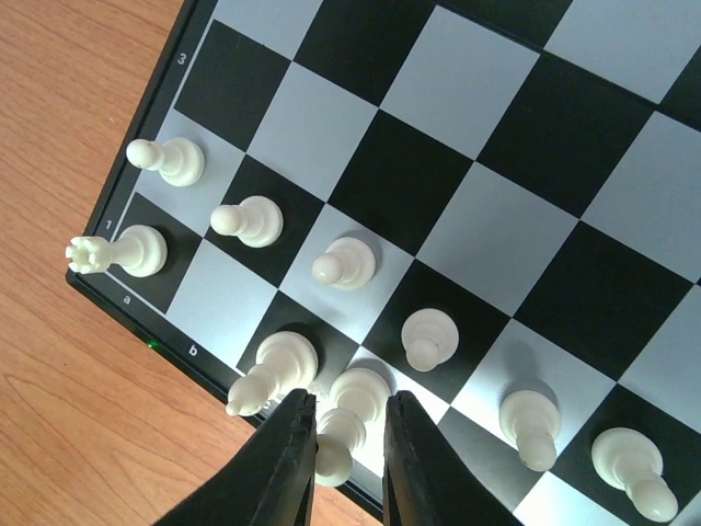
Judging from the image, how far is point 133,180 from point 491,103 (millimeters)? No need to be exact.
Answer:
120 millimeters
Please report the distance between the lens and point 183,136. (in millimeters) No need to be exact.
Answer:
142 millimeters
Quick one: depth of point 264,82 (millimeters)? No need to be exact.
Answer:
133 millimeters
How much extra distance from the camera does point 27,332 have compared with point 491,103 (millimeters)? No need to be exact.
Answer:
74 millimeters
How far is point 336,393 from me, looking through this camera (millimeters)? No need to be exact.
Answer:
127 millimeters
